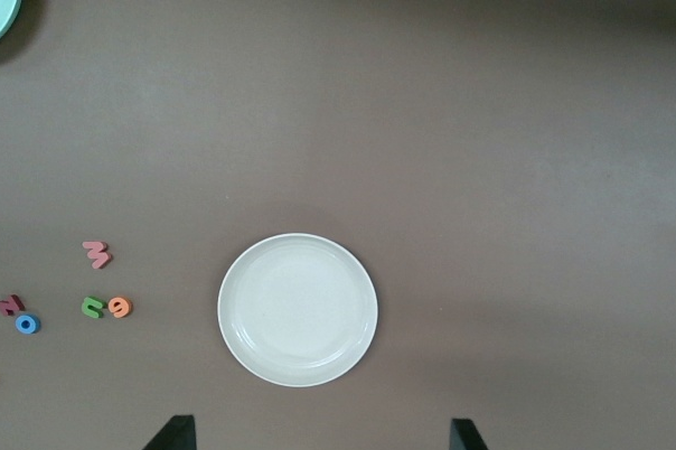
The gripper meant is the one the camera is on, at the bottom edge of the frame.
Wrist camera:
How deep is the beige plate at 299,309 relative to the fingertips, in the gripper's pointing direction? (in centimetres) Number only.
39.6
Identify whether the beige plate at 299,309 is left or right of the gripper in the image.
left
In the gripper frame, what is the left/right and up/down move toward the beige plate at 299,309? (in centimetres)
5.8 left, 3.7 down
